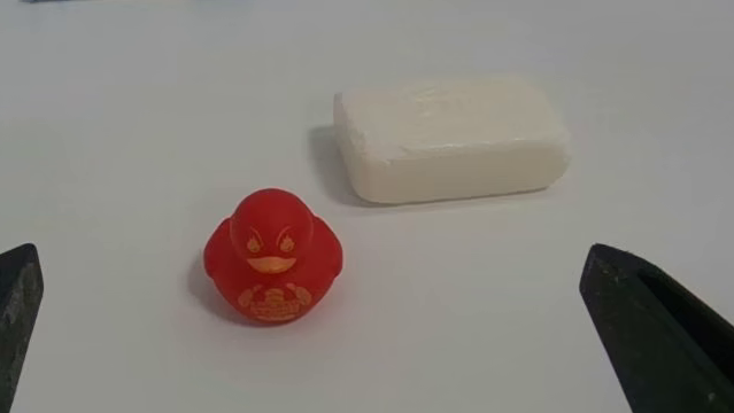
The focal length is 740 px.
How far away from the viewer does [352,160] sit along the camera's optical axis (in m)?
0.304

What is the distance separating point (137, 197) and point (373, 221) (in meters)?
0.100

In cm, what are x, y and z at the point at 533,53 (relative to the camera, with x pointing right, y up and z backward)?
(8.7, 8.1, -42.5)

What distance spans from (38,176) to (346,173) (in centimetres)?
13.8

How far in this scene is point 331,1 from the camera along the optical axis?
47.6 centimetres

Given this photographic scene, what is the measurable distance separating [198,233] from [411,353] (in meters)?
0.100

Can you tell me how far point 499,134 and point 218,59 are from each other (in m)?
0.178

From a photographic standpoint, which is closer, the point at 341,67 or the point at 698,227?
the point at 698,227

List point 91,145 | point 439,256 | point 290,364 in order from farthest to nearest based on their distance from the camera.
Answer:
point 91,145 → point 439,256 → point 290,364

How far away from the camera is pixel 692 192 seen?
1.073 feet

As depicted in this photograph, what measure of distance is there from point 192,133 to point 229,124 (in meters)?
0.018

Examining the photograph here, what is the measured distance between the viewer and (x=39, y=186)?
0.311 m

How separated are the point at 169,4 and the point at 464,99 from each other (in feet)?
0.774

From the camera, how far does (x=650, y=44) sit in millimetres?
437

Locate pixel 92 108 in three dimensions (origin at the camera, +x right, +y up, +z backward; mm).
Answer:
(-138, 50, -364)

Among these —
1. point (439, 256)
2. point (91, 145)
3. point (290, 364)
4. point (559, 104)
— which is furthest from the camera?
point (559, 104)

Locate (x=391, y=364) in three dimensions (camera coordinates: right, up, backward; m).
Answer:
(0.008, -0.052, -0.244)

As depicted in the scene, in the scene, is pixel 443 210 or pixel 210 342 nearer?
pixel 210 342

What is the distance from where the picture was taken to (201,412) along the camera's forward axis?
22.3cm

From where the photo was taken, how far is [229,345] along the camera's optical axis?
0.245 m

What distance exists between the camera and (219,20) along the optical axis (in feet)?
1.481

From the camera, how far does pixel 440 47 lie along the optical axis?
1.404 feet
